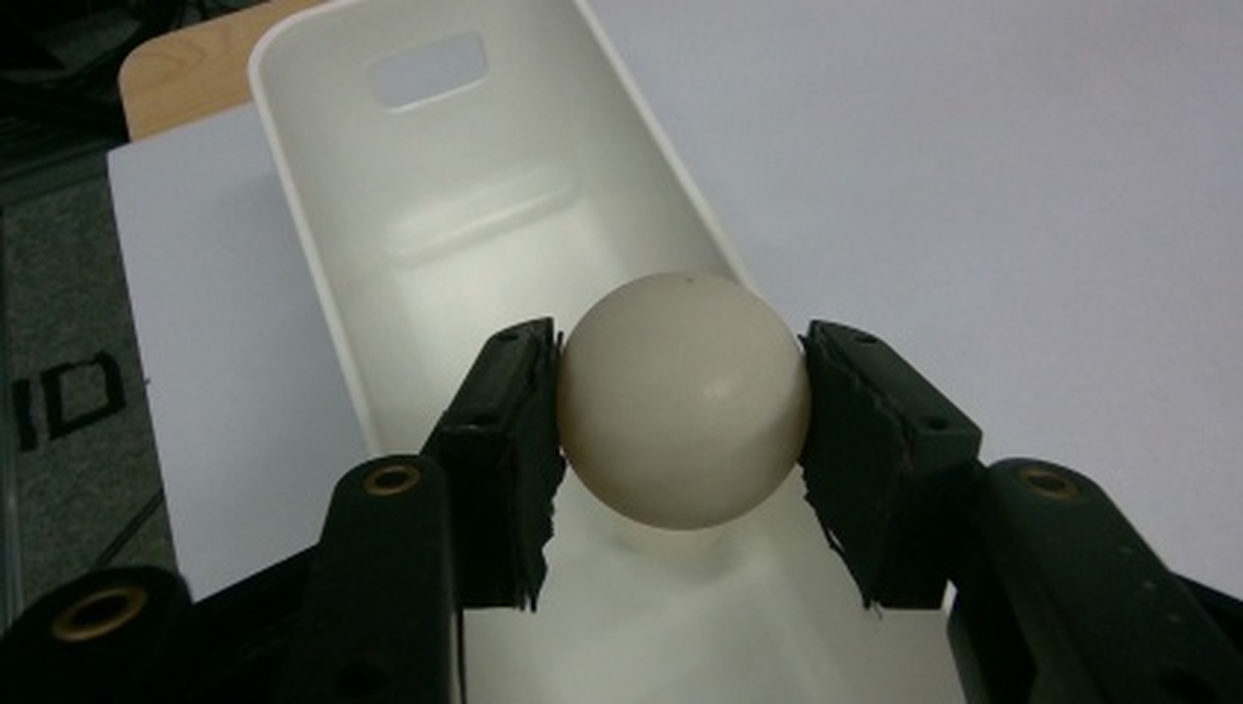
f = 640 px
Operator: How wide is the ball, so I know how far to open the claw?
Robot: 3.7 centimetres
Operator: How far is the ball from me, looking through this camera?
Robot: 8.7 centimetres
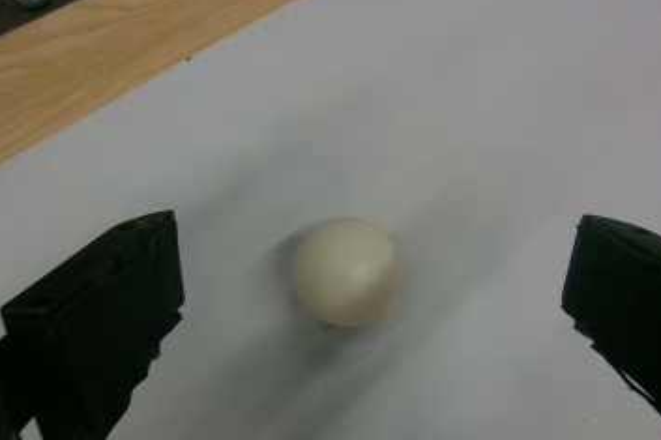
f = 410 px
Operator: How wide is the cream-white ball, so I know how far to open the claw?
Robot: 3.7 centimetres
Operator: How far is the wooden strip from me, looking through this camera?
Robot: 22.4 centimetres
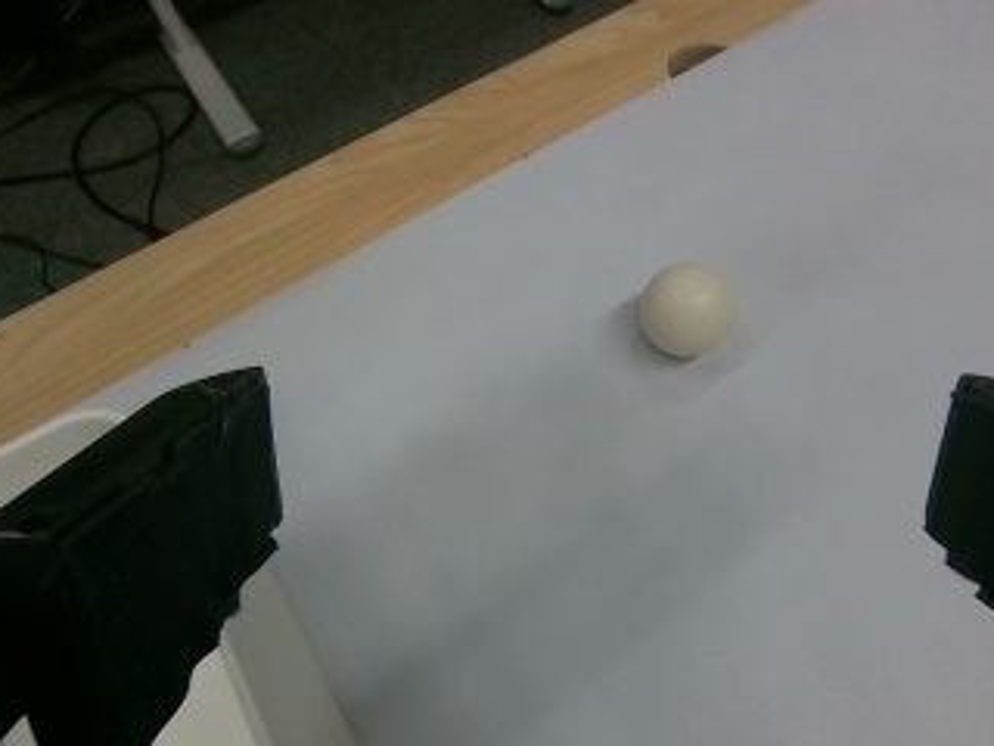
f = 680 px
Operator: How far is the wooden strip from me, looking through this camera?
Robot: 34.4 centimetres
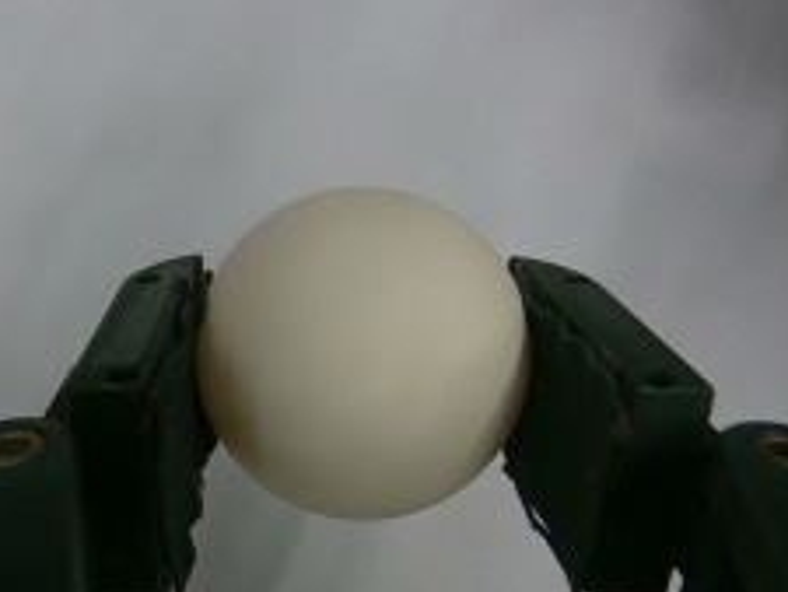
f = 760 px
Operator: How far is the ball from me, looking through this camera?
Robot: 7.0 centimetres
